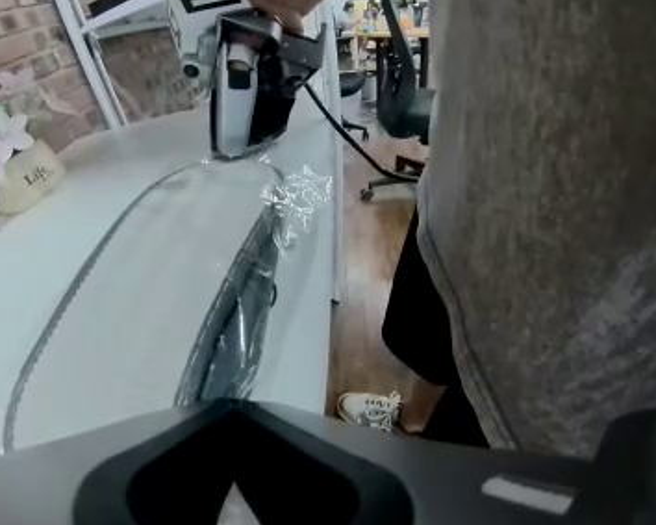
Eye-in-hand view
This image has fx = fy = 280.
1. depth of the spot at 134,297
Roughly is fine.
6 inches
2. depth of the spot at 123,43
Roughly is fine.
23 inches
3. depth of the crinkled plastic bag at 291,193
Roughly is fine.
9 inches
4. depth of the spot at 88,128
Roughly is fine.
20 inches
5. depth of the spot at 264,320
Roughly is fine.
6 inches
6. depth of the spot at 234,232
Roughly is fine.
8 inches
